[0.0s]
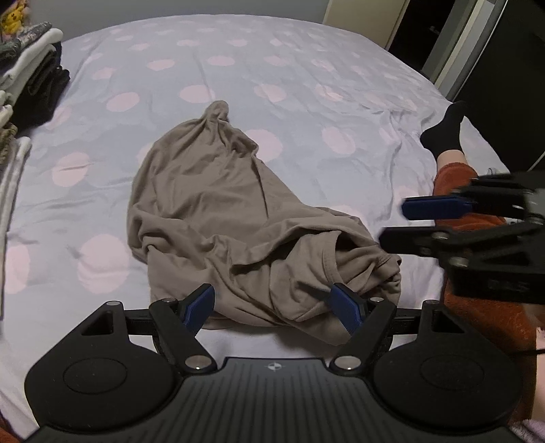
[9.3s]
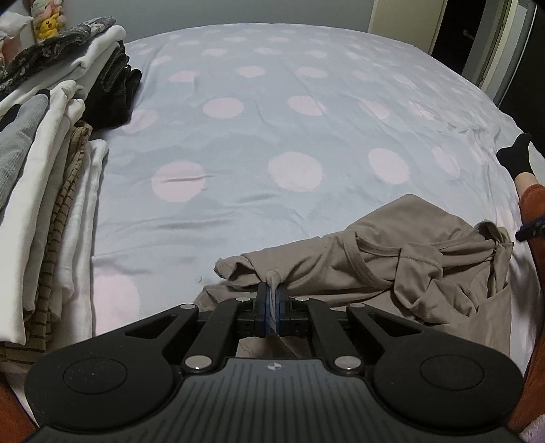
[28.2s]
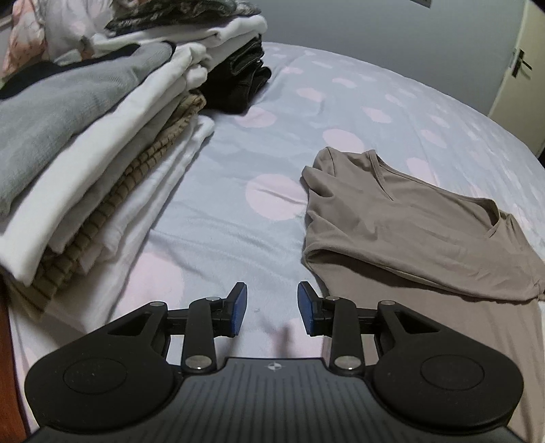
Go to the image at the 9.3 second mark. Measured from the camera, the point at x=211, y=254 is 25.4 centimeters away.
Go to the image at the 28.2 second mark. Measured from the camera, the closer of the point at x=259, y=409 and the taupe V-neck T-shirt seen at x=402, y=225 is the point at x=259, y=409.
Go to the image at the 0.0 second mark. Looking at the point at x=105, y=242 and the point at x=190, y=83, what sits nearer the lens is the point at x=105, y=242.
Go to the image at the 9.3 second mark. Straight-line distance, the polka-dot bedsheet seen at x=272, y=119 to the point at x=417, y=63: 87.0 centimeters.
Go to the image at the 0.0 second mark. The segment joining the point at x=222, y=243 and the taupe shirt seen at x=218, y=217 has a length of 5.0 centimeters.
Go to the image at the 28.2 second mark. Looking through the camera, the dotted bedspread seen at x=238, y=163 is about 32.7 centimeters away.
